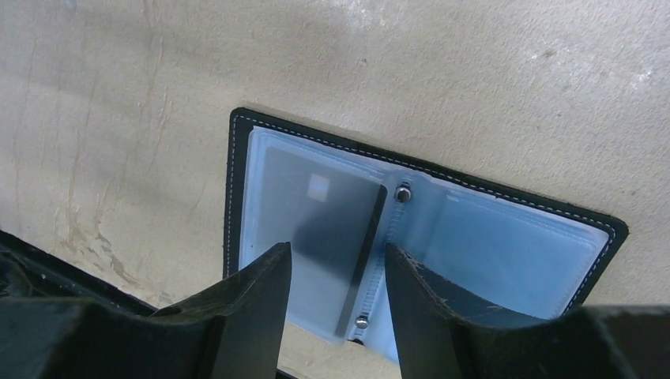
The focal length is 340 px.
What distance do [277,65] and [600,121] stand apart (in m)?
0.119

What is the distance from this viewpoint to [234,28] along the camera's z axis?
0.140 metres

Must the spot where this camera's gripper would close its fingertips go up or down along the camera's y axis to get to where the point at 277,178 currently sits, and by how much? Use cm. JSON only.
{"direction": "up", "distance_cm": 3.3}

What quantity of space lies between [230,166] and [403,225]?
83 millimetres

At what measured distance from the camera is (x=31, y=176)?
0.717 feet

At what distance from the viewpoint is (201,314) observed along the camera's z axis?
0.227ft

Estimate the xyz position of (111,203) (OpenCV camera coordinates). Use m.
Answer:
(-0.138, 0.005, 0.204)

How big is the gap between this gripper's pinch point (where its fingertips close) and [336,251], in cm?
0.4

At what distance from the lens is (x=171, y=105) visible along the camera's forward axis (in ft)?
0.536

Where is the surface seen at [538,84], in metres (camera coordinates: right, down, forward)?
(0.066, -0.037, 0.114)

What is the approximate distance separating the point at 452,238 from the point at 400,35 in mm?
79

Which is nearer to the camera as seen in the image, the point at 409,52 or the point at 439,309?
the point at 439,309

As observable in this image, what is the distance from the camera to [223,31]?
0.465ft

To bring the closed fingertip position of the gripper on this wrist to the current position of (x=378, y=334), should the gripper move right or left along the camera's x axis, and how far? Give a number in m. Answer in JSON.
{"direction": "right", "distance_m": 0.020}

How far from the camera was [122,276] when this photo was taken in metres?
0.228

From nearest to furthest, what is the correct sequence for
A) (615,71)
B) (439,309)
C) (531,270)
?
(439,309) < (615,71) < (531,270)

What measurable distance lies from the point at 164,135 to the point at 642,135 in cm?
19.7

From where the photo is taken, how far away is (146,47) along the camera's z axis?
0.512ft

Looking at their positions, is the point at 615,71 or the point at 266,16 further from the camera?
the point at 266,16

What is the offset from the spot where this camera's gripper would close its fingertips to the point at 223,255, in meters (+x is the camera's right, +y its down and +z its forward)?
(-0.064, 0.008, 0.041)

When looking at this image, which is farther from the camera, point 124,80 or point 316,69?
point 124,80

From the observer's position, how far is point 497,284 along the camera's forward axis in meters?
0.135

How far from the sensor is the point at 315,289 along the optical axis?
16.4 cm

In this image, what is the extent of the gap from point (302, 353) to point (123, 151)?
0.151 metres

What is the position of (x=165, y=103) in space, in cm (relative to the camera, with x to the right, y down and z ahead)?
(-8.5, -4.4, 16.4)

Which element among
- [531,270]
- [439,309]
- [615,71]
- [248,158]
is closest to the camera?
[439,309]

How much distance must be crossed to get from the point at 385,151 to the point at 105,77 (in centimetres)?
14.6
